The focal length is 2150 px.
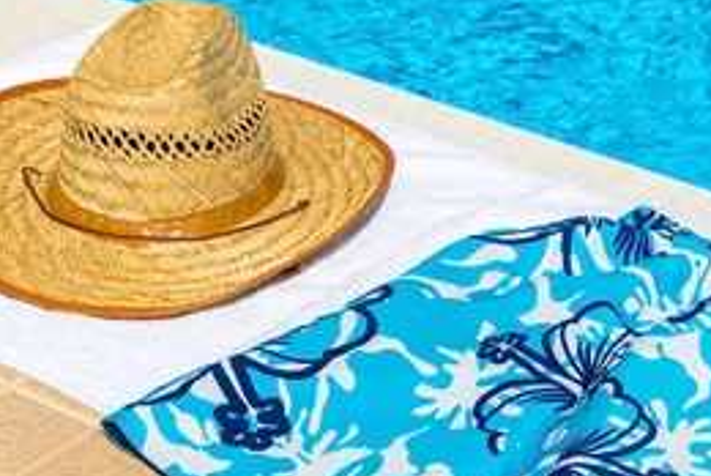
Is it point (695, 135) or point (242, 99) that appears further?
point (695, 135)

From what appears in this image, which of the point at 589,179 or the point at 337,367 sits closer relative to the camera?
the point at 337,367

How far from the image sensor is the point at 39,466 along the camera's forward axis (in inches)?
106

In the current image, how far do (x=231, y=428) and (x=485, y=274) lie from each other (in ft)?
1.44

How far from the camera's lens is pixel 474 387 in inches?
107

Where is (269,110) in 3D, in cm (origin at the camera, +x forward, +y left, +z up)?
(315, 13, 19)

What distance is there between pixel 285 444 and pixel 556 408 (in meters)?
0.34

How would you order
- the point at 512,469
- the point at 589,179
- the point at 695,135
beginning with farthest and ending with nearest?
the point at 695,135, the point at 589,179, the point at 512,469

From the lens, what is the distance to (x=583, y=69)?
430 centimetres

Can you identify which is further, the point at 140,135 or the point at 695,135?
the point at 695,135

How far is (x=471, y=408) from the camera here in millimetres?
2683

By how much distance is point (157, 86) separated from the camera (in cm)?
285

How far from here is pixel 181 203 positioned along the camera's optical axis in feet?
9.61

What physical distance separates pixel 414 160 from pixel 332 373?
68cm

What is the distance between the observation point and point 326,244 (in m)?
3.03

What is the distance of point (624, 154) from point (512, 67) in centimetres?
35

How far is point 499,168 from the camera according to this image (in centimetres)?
329

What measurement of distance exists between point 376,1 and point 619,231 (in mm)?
1772

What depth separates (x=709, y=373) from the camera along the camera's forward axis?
8.63 ft

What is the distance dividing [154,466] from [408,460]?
314 mm

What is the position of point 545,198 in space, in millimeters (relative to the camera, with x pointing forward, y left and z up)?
(3200, -284, 59)

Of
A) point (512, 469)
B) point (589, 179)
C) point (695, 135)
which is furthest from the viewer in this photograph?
point (695, 135)

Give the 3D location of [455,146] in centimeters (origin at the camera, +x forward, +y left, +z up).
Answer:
(336, -16, 14)
